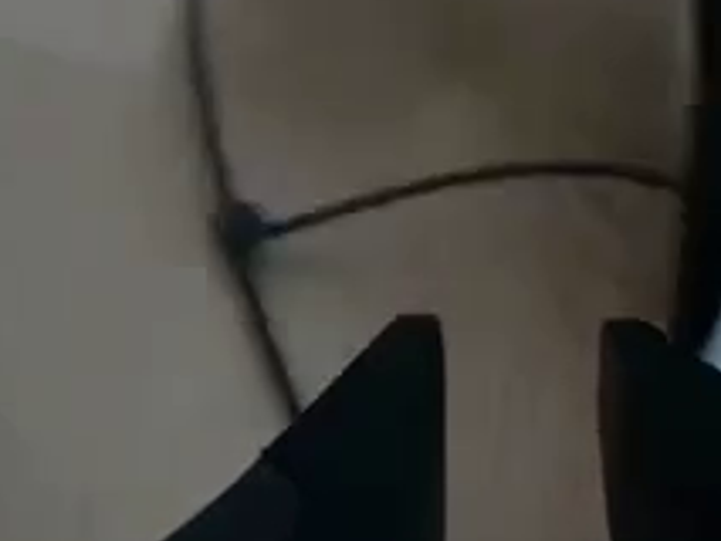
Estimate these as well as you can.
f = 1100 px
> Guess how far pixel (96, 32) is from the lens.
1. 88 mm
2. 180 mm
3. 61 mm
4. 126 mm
2
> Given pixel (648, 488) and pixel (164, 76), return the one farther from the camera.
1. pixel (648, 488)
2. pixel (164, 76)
2
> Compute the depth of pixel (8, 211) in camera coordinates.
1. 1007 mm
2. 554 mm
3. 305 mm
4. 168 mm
4
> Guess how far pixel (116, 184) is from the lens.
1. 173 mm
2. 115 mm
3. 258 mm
1
